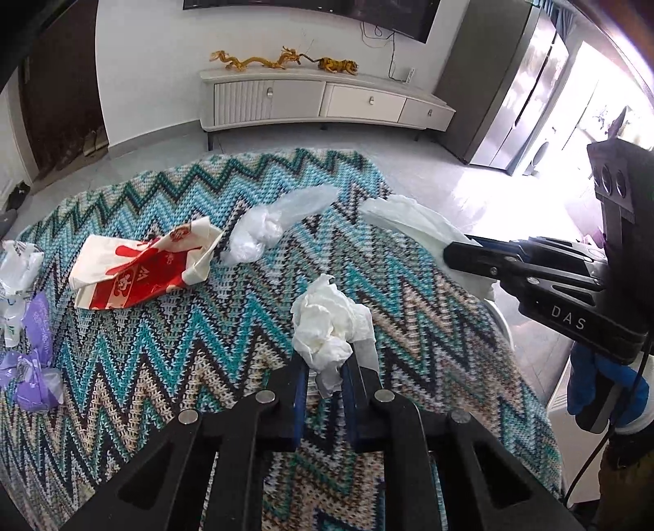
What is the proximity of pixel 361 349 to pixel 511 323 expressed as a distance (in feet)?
3.552

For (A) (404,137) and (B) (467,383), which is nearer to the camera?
(B) (467,383)

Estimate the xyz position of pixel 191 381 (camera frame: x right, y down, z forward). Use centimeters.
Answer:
(-8.5, 6.2, 13.8)

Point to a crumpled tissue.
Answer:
[329,323]

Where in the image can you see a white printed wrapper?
[19,270]

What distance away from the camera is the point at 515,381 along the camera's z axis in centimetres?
17.7

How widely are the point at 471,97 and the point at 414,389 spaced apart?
2.182m

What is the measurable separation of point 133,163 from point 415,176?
62.60 inches

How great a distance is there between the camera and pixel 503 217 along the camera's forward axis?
4.372 feet

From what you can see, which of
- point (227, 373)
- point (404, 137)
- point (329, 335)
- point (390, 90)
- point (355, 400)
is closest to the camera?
point (355, 400)

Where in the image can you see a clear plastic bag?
[278, 225]

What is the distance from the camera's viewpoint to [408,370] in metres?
0.171

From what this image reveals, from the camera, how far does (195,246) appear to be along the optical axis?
0.166 metres

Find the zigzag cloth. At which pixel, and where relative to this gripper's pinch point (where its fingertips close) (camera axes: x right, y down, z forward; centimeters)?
(184, 351), offset (-9.3, 1.1, 1.7)

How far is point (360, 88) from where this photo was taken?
1.108m

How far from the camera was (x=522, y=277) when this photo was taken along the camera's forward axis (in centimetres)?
10.3

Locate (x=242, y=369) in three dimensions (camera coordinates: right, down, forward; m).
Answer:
(-0.052, 0.055, 0.150)

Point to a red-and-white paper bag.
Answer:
(135, 266)

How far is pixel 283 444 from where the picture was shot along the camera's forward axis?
63 mm

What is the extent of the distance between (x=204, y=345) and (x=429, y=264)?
0.692 ft

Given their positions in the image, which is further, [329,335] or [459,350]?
[459,350]

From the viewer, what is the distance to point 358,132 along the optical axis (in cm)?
148.3
